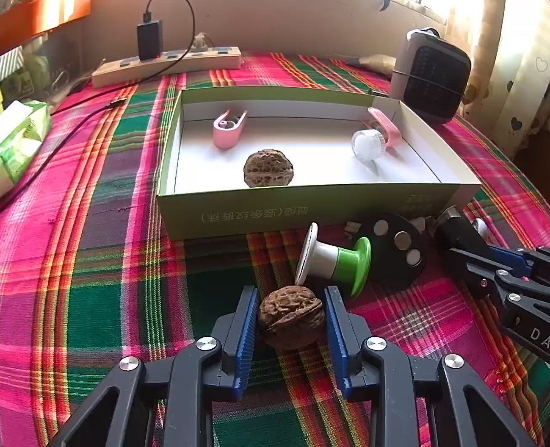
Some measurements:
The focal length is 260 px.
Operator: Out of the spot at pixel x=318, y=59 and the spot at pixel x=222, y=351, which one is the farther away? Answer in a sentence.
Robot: It's the spot at pixel x=318, y=59.
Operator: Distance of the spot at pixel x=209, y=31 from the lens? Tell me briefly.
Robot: 17 in or so.
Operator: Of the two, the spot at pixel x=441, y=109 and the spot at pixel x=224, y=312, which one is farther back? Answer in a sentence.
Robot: My answer is the spot at pixel x=441, y=109.
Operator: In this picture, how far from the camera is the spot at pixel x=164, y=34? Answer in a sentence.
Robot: I'd estimate 16 in.
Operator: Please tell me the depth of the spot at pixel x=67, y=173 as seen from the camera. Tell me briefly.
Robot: 7 in.
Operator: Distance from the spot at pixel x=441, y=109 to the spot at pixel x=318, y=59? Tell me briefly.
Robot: Approximately 12 in.
